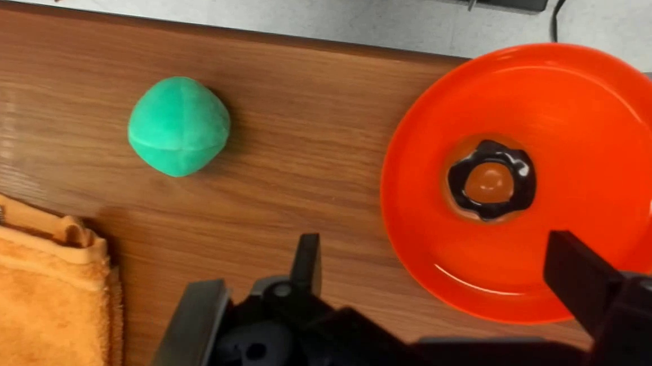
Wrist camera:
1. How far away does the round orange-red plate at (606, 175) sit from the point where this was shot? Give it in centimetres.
About 26.5 centimetres.
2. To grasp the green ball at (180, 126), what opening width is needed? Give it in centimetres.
Looks like 6.1 centimetres.
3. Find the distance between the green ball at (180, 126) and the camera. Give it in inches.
Estimated at 9.9 inches.
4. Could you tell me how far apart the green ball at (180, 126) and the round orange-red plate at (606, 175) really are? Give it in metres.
Estimated: 0.268 metres.
